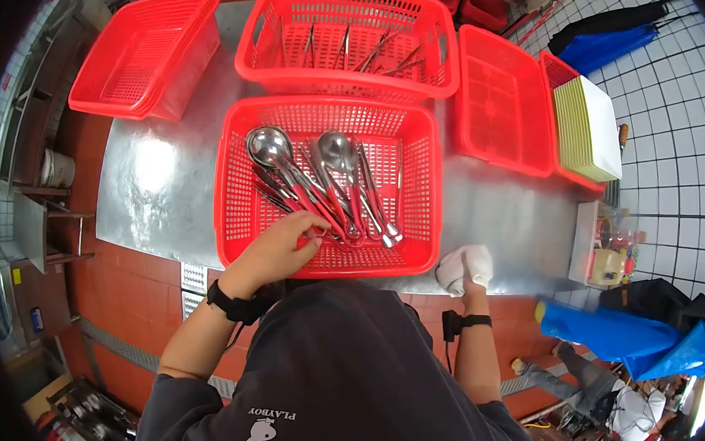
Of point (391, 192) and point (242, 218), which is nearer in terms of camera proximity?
point (242, 218)

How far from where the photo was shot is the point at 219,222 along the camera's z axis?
433mm

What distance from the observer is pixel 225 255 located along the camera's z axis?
43.2 centimetres

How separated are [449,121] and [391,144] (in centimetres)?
18.7

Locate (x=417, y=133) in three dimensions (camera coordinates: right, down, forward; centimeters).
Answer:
(13.8, -18.8, 52.1)

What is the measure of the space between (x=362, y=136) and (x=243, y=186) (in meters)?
0.29

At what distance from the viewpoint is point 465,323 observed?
47.2cm

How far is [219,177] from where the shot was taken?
43.2cm

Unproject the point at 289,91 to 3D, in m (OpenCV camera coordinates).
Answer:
(-0.145, -0.288, 0.512)

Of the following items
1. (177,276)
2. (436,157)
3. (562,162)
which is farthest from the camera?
(177,276)

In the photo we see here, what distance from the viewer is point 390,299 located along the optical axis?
0.38m

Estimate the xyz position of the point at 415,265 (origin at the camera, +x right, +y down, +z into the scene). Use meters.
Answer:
(0.123, 0.088, 0.490)

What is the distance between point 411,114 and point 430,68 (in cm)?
17.8

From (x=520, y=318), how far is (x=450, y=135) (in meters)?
1.77

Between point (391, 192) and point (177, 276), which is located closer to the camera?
point (391, 192)

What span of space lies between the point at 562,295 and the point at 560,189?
576mm

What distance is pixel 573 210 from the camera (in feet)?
2.23

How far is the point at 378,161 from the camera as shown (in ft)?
1.94

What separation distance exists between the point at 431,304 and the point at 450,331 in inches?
45.77

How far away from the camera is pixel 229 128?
432 mm

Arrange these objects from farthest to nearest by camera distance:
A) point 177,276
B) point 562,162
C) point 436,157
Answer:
point 177,276 > point 562,162 > point 436,157

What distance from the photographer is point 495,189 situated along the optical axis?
25.44 inches
